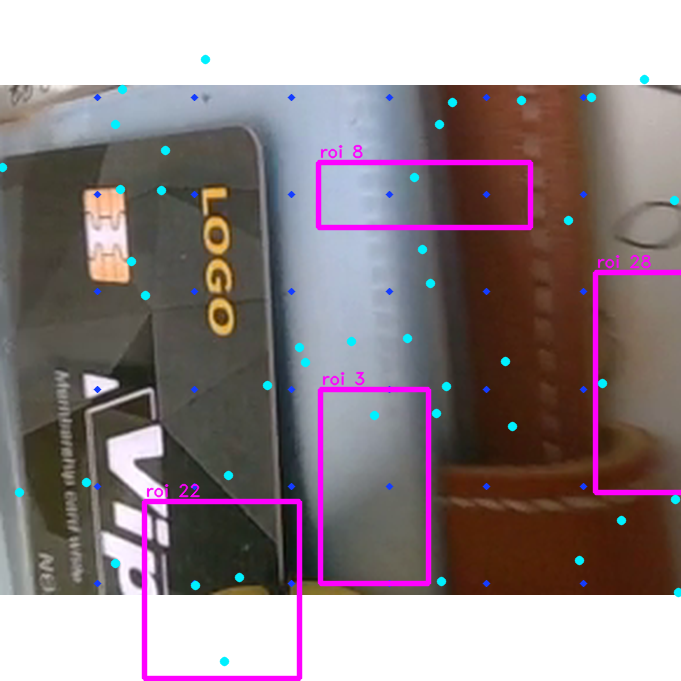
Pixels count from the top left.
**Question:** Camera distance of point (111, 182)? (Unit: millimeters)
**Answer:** 101

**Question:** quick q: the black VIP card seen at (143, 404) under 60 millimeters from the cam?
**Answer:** no

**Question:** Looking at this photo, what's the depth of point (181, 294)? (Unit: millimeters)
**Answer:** 97

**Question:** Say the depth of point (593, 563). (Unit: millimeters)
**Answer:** 80

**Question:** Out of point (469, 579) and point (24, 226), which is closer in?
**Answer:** point (469, 579)

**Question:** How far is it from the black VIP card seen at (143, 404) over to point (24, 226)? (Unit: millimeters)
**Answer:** 31

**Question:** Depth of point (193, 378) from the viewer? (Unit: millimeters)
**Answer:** 97

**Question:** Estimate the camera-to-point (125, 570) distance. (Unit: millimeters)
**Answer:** 111

